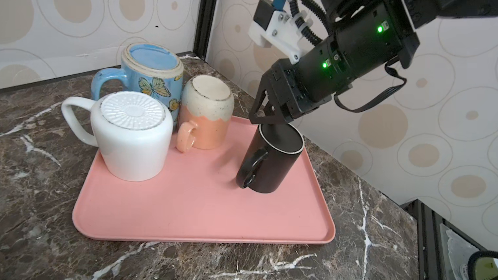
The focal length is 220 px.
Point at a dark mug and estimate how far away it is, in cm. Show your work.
Location: (284, 152)
Edge pixels: (247, 148), (290, 167)
Size in pixels = √((290 − 247)² + (167 − 148)²) = 47 px
Real size ≈ 7.3 cm
Depth = focal length × real size / size in pixels = 220 × 7.3 / 47 = 34.2 cm
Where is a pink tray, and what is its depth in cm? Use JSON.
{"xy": [190, 205], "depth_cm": 32.6}
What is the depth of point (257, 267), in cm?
30.6
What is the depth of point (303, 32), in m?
0.269
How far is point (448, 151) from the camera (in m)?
0.485
